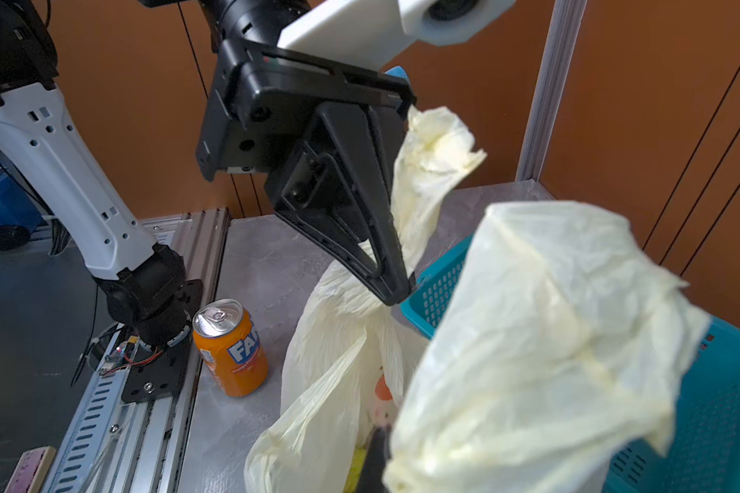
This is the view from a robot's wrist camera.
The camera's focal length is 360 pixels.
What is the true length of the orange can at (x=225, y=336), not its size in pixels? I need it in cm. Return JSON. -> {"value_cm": 12.1}
